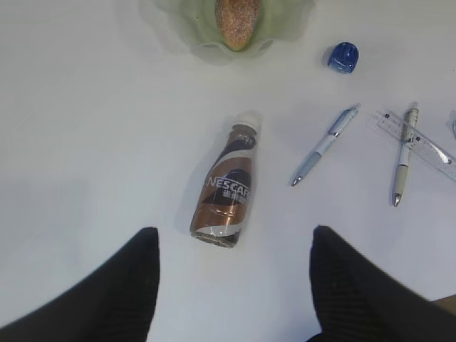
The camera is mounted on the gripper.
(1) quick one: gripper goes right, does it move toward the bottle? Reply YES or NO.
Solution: NO.
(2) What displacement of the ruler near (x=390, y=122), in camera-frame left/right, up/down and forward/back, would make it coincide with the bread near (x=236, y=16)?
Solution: Left 20.8 centimeters, up 13.8 centimeters, back 1.8 centimeters.
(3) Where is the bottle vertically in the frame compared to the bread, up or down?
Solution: Down.
